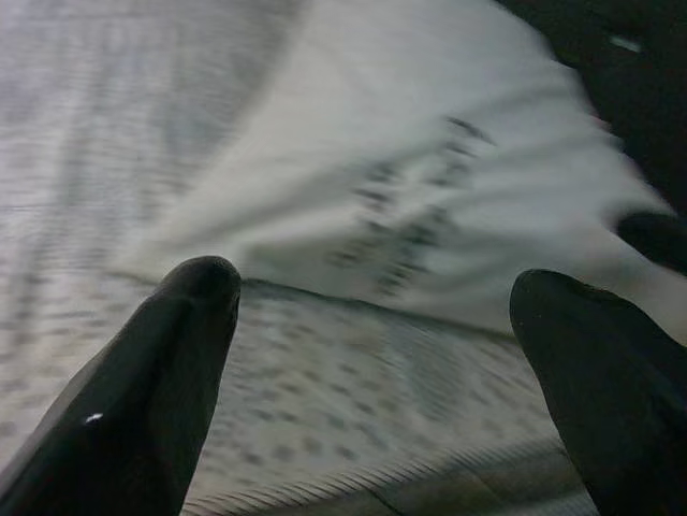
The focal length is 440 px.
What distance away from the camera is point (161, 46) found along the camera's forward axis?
0.563 meters

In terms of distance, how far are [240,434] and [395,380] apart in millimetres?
108

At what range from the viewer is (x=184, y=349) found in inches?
2.73

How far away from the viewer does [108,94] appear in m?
0.446

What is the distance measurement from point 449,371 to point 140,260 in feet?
0.753

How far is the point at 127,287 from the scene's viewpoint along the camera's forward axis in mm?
285

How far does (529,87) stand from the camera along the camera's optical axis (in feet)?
1.082

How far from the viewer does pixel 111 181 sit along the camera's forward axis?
0.353m

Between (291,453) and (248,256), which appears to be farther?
(248,256)

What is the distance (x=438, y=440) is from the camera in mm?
274

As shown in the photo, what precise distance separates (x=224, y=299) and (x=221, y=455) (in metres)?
0.172

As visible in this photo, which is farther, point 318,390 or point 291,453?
point 318,390

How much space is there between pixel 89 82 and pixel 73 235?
0.785 ft

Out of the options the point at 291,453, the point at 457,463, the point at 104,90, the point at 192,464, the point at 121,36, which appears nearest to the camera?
the point at 192,464

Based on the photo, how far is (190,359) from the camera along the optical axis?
0.072 m

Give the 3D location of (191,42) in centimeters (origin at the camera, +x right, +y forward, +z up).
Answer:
(-21.6, 59.8, 29.7)

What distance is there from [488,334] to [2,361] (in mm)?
320

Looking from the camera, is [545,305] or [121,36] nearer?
[545,305]

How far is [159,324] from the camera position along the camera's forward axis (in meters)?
0.069

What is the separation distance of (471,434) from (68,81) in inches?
19.58

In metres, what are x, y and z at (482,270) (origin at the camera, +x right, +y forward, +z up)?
(0.088, 0.287, -0.008)

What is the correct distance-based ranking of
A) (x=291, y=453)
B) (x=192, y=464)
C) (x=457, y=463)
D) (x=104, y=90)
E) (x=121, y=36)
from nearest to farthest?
1. (x=192, y=464)
2. (x=291, y=453)
3. (x=457, y=463)
4. (x=104, y=90)
5. (x=121, y=36)

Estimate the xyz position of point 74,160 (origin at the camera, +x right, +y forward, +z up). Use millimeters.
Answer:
(-227, 359, 80)
